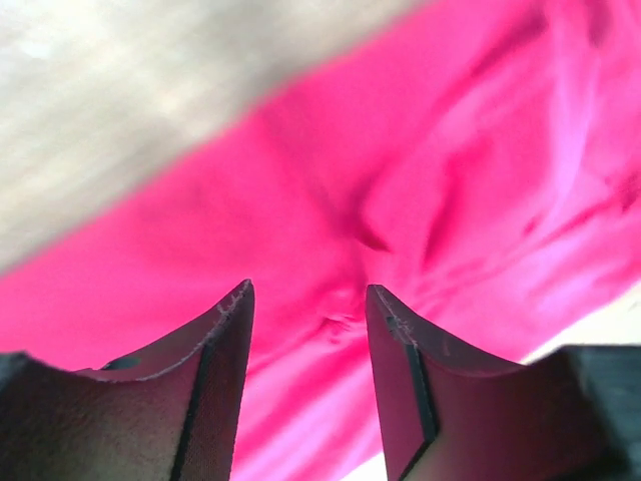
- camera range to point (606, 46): 18.4 centimeters
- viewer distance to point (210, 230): 17.8 centimeters
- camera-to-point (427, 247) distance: 20.3 centimeters
